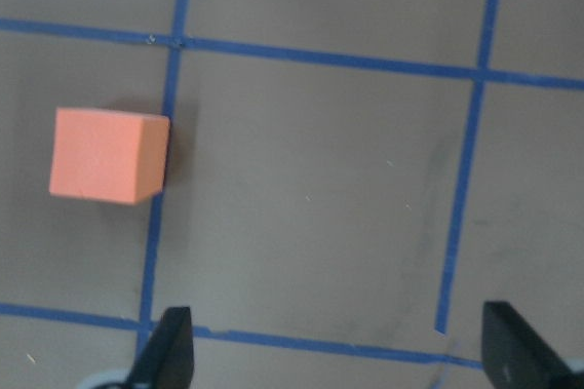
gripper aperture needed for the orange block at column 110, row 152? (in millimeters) about 79 mm
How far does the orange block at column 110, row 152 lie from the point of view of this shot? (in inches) about 12.9 in
